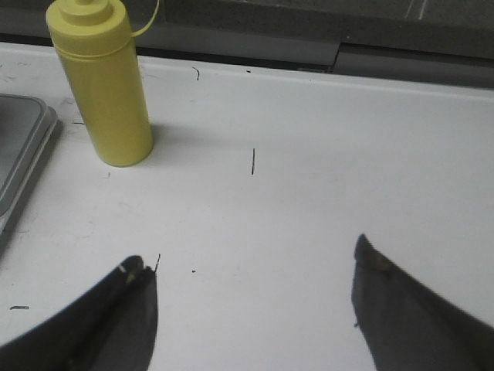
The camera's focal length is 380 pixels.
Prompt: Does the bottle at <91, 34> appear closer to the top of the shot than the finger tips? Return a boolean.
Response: True.

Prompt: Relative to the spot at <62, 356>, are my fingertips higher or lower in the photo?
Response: The fingertips are higher in the photo.

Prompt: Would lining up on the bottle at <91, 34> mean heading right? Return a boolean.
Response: false

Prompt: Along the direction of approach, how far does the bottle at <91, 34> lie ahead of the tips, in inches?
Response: Roughly 8.0 in ahead of the tips.

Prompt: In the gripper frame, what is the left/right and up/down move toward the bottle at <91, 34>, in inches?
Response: Shift 4.6 in left and 2.7 in up.

